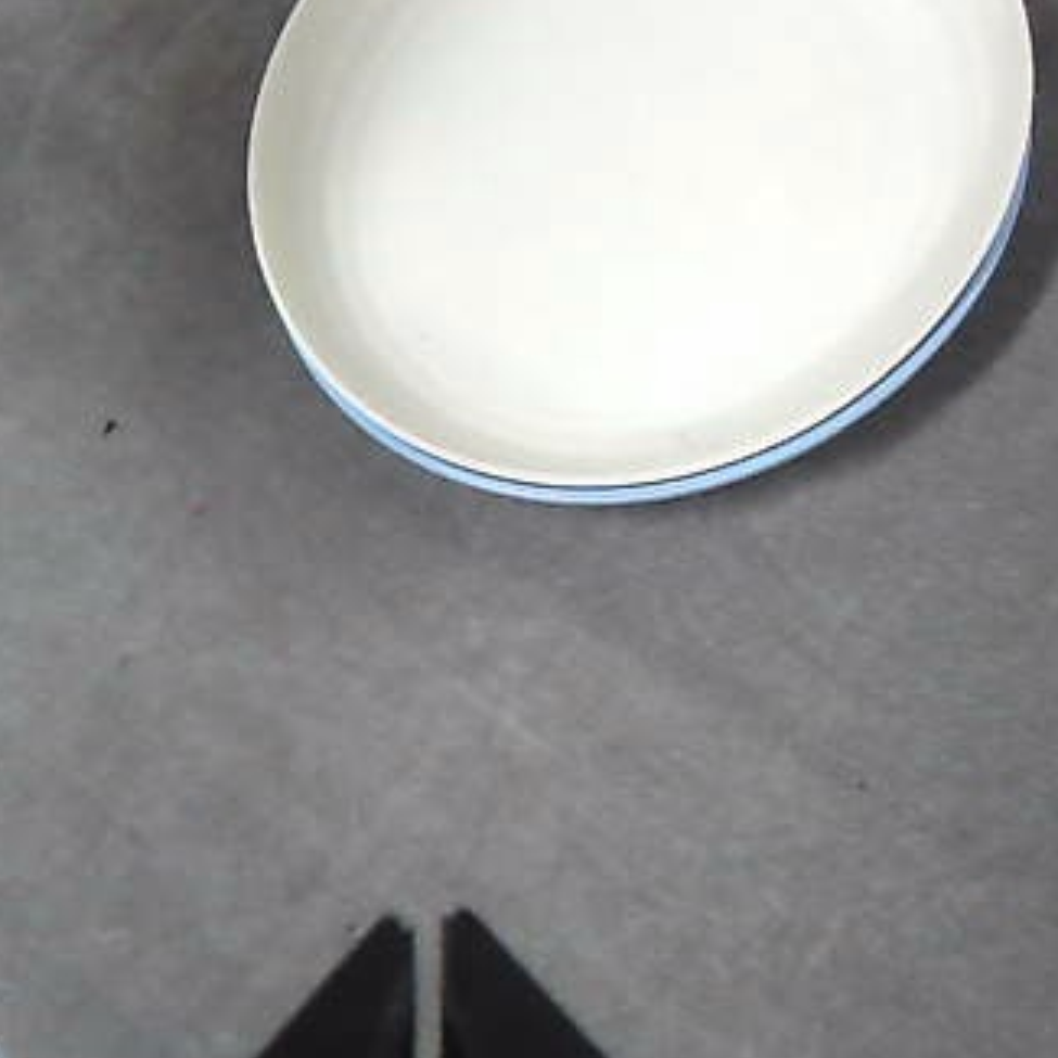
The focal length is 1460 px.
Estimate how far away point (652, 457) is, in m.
0.37
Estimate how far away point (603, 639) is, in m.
0.37
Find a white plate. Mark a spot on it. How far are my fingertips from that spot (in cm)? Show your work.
Where the fingertips would meet: pixel (431, 963), depth ~ 12.3 cm
White plate: pixel (642, 128), depth ~ 40.5 cm
Ahead = object depth - fingertip depth = 40.5 - 12.3 = 28.2 cm
Right of the fingertips ~ 6.1 cm
Down from the fingertips ~ -16.3 cm
Distance = sqrt(ahead**2 + right**2 + down**2) = sqrt(28.2**2 + 6.1**2 + (-16.3)**2) = 33.1 cm
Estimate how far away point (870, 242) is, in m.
0.37
